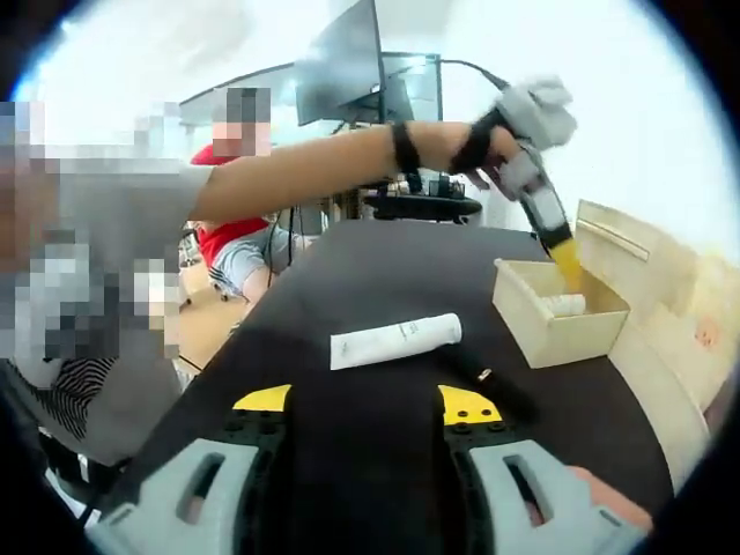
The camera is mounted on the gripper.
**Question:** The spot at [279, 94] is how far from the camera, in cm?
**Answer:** 188.0 cm

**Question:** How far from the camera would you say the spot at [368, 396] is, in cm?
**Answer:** 16.2 cm

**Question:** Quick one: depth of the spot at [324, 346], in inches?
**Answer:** 8.3 in

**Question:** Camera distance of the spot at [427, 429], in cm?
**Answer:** 13.3 cm

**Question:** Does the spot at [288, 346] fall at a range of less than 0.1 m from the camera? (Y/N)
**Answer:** N

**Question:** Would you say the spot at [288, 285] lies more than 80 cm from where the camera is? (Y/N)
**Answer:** N

